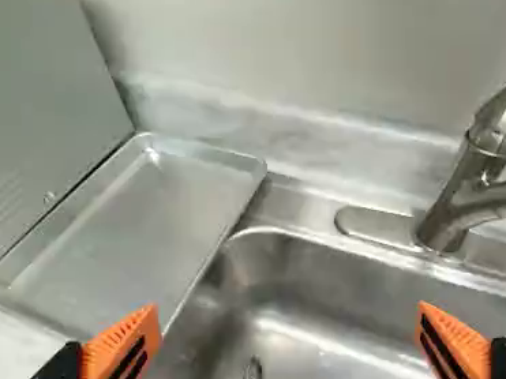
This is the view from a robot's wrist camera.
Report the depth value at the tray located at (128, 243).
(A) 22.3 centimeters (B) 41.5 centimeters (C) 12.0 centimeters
B
